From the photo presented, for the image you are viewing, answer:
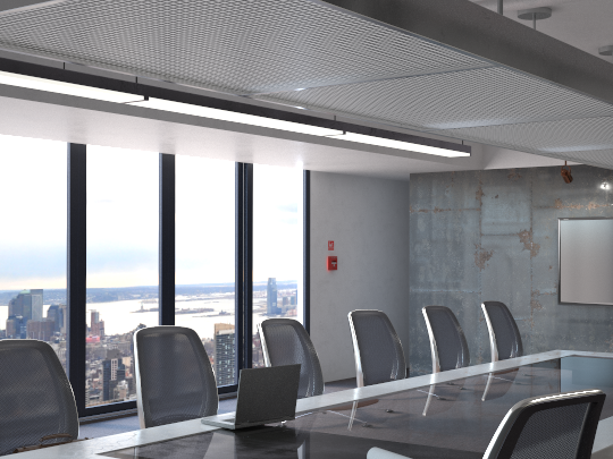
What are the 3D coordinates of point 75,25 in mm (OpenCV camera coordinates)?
(-767, -679, 3398)

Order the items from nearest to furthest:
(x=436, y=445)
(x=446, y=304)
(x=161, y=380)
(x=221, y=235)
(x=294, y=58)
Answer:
1. (x=294, y=58)
2. (x=436, y=445)
3. (x=161, y=380)
4. (x=221, y=235)
5. (x=446, y=304)

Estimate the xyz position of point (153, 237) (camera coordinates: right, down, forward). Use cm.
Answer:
(-152, 8, 1011)

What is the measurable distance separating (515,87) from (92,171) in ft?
18.9

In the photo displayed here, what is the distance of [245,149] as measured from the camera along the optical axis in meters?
9.46

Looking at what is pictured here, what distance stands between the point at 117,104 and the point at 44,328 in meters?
2.76

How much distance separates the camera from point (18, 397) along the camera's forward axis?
14.6 ft

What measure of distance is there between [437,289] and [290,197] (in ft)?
6.77

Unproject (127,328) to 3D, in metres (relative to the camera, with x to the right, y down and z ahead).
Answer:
(-1.72, 0.96, 9.81)

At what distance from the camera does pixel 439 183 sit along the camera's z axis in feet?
39.1

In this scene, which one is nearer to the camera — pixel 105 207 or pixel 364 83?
pixel 364 83

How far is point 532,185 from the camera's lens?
11.2 meters

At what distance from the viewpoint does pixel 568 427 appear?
3.00 meters

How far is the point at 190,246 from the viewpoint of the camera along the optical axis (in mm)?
10508

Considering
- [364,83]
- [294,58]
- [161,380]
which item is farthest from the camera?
[161,380]

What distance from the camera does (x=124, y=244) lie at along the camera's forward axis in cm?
980

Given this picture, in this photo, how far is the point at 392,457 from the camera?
366 centimetres

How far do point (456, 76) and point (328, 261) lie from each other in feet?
26.5

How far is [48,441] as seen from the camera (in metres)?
4.54

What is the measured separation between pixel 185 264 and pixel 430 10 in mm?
7274

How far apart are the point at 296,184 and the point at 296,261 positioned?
91cm

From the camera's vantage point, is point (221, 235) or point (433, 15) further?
point (221, 235)

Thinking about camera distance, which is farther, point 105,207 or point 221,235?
point 221,235
